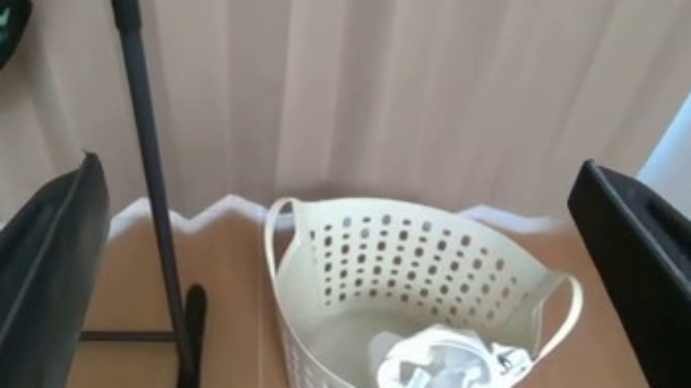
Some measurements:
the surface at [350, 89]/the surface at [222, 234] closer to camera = the surface at [350, 89]
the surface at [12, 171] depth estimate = 127 centimetres
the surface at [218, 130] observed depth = 129 centimetres
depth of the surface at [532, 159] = 144 centimetres
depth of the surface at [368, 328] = 126 centimetres
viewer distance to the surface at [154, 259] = 137 centimetres
